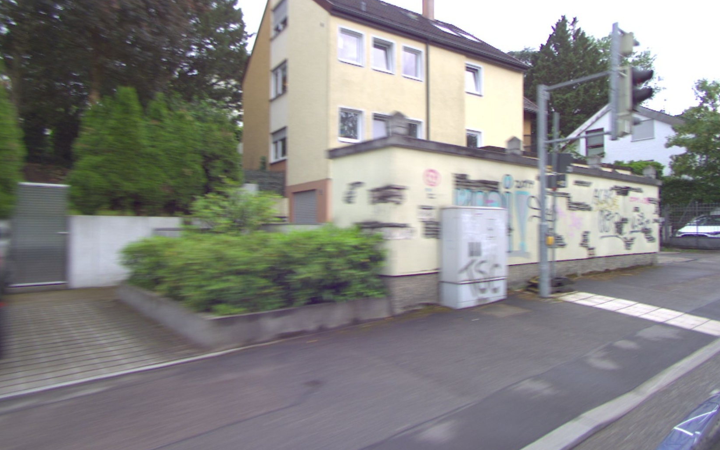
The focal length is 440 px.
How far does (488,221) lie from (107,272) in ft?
26.2

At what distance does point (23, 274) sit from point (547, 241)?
9.78 meters

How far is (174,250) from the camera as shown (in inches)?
221

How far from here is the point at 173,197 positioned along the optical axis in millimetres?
10141

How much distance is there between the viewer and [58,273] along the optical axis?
343 inches

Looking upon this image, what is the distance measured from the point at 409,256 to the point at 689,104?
26741mm

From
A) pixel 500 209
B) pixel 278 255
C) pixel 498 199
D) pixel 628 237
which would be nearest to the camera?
pixel 278 255

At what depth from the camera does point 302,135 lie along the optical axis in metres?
15.9

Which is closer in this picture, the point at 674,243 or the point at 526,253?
the point at 526,253

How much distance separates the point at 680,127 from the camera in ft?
79.3

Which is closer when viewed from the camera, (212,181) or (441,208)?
(441,208)

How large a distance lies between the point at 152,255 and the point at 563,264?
7.54 meters

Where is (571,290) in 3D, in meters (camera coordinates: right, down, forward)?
(3.60, 1.07, 7.67)

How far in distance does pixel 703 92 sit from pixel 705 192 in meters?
4.98

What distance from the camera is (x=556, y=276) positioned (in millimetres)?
7630

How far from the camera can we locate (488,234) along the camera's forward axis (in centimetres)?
670

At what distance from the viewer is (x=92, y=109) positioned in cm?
938

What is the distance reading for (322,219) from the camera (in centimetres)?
680

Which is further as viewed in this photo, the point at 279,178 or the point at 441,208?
the point at 279,178

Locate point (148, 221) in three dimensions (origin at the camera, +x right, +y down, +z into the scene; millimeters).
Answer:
(-4916, -86, 9905)

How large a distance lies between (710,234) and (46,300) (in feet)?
77.8

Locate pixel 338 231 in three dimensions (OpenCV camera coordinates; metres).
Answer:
(-0.33, 0.09, 6.48)

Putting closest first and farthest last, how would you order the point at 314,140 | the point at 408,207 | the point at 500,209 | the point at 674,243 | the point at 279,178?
the point at 408,207 → the point at 500,209 → the point at 314,140 → the point at 279,178 → the point at 674,243
